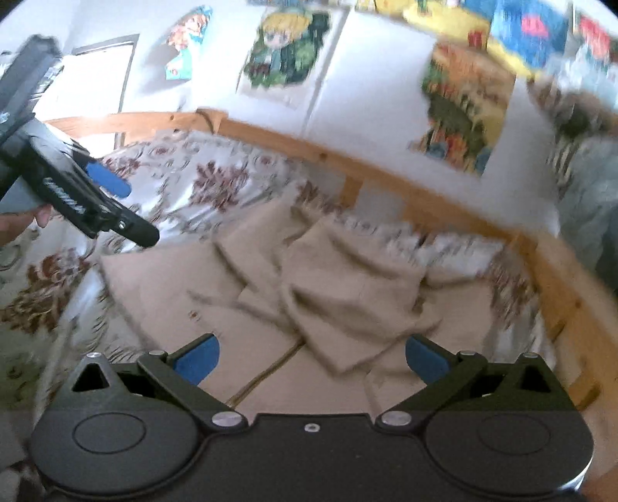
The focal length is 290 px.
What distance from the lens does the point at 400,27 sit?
0.587 metres

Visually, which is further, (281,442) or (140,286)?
(140,286)

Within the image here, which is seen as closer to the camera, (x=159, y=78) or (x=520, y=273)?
(x=520, y=273)

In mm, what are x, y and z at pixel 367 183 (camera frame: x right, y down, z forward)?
(148, -226, 757)

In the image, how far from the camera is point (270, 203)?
66.7 centimetres

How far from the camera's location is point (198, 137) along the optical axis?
2.243 ft

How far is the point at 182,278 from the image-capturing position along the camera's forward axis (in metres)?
0.420

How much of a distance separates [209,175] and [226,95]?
424 millimetres

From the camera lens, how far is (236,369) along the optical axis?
315 mm

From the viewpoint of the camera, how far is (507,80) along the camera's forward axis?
0.547m

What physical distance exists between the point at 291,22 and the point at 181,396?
100.1 cm

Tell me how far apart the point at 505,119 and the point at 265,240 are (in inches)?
28.55

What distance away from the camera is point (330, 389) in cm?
33.7

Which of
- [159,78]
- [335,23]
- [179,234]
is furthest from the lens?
[159,78]

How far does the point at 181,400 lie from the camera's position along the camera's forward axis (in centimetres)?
6.0

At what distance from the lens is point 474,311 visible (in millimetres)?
490

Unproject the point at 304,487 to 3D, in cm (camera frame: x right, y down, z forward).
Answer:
(-0.1, 3.6, 3.7)

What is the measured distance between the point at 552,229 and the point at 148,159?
1.116 m

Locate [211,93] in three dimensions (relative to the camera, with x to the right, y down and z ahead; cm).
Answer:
(-35.6, -60.7, 84.3)

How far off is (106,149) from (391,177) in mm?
760

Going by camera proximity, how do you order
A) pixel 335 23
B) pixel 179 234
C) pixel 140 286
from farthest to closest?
pixel 335 23 > pixel 179 234 > pixel 140 286

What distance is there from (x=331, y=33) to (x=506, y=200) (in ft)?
2.329

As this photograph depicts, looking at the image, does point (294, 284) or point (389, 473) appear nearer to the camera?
point (389, 473)
